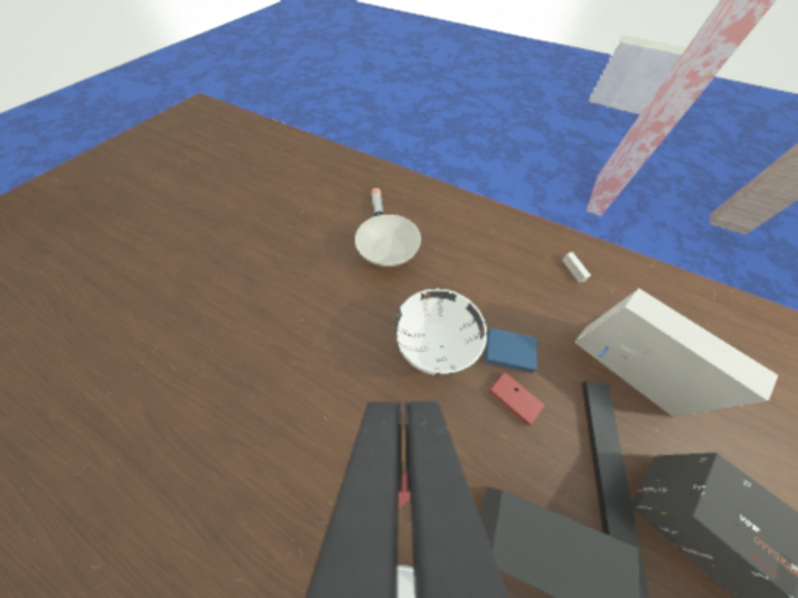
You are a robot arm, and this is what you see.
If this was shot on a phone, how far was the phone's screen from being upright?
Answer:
59 degrees.
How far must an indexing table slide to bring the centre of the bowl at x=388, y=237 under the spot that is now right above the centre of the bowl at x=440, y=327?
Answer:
187 millimeters.
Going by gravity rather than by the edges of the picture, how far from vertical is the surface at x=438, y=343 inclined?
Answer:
90 degrees.
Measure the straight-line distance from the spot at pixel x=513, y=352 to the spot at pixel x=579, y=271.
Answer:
197 millimeters.
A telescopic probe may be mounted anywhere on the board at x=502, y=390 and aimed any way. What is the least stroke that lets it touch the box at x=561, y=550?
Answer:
82 millimeters.
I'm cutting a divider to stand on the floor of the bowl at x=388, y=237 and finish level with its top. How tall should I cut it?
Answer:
30 millimeters.
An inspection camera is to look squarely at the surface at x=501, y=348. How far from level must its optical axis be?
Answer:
90 degrees.
